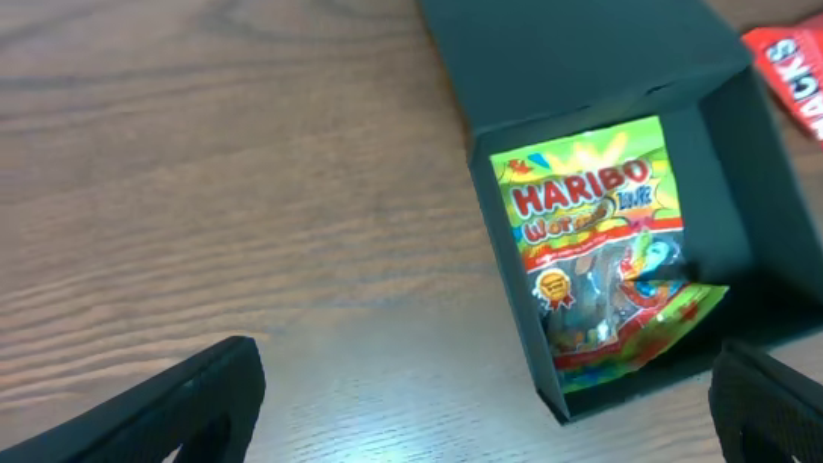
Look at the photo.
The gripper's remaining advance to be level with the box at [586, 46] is 11.0 inches.
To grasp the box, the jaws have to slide right.
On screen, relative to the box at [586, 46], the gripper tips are lower.
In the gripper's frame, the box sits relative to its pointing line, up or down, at 0.5 inches up.
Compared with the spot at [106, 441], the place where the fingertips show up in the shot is higher.
